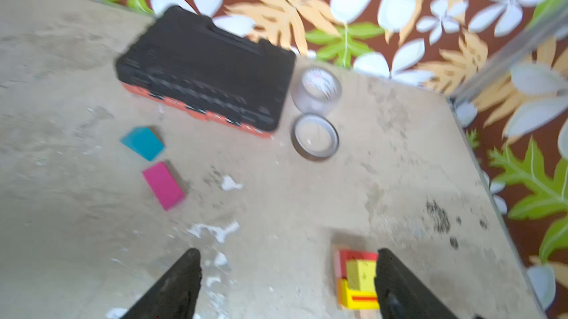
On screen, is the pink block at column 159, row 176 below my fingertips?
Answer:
No.
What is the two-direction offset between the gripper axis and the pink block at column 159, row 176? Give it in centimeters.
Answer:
Left: 17.5cm and down: 10.1cm.
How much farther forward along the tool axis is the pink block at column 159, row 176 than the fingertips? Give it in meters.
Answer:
0.196m.
